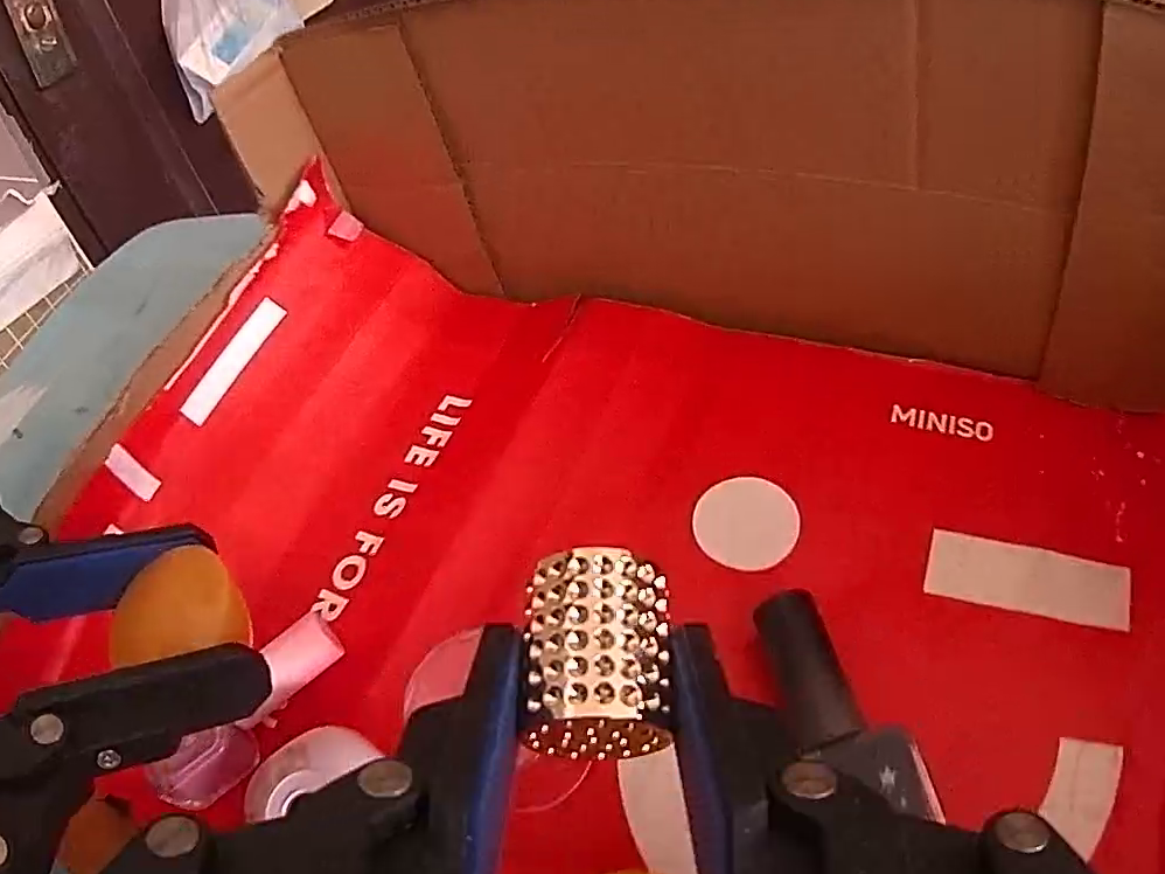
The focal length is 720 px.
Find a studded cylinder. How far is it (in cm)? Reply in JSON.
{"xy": [599, 650], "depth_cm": 11.0}
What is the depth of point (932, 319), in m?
0.21
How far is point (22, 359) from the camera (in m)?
0.43
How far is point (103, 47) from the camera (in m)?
0.62
